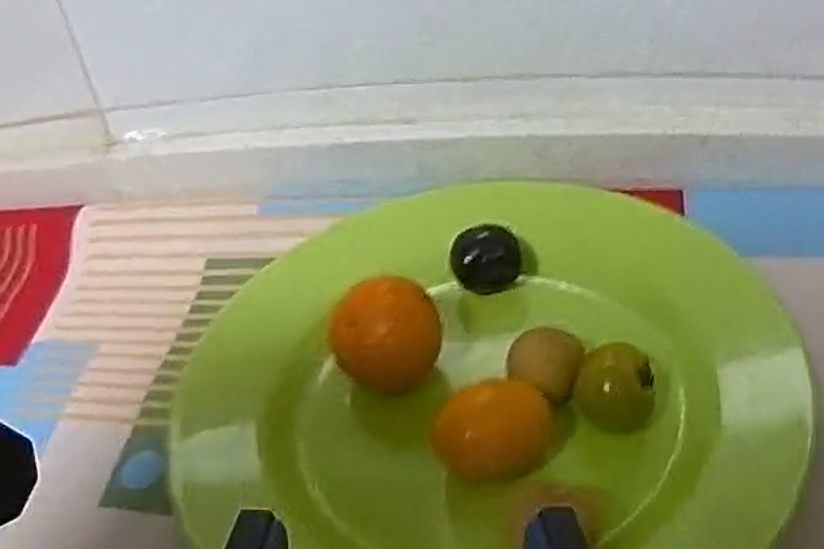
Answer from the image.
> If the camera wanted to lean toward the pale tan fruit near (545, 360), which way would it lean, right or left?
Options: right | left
right
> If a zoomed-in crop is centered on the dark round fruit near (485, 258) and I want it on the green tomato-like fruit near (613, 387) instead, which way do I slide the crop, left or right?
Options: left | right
right
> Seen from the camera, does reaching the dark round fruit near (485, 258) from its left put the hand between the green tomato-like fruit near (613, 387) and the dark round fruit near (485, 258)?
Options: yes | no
no
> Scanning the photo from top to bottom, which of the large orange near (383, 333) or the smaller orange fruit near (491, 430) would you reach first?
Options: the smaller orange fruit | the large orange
the large orange
